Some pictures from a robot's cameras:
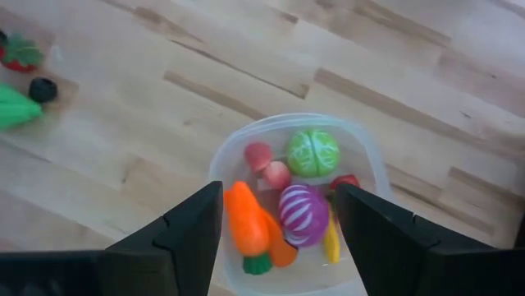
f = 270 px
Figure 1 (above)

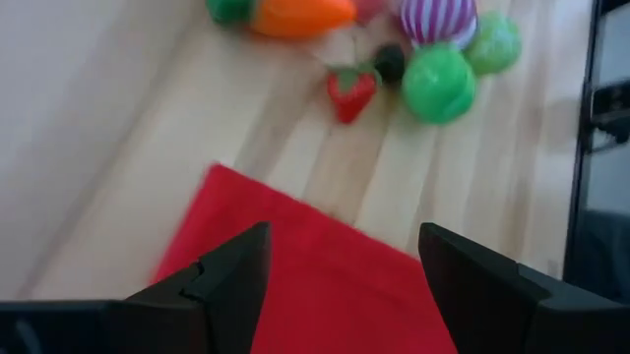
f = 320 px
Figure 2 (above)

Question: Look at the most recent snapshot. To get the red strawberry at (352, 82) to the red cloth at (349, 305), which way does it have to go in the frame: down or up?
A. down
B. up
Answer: A. down

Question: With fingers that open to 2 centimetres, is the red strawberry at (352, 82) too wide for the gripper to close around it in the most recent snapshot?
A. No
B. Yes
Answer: B. Yes

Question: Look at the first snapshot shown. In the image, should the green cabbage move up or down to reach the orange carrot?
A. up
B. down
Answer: B. down

